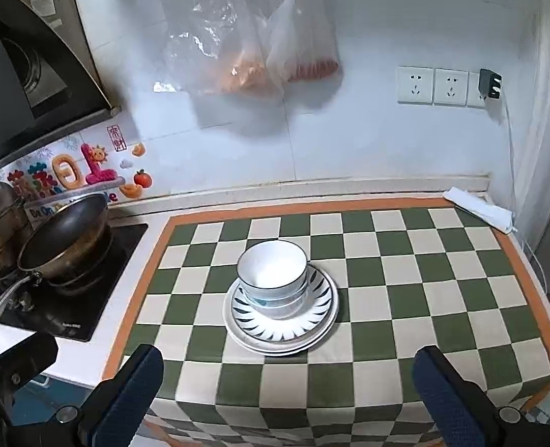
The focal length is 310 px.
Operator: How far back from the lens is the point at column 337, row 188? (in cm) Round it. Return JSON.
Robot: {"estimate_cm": 84}
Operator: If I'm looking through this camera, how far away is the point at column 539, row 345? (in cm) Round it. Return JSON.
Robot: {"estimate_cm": 40}
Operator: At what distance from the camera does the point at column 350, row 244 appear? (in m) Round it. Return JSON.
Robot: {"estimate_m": 0.70}
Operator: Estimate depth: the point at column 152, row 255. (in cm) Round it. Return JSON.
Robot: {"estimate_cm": 79}
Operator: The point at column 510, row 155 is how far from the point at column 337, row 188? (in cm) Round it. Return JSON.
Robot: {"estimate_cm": 52}
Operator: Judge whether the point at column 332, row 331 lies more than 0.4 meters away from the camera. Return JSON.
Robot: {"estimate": true}
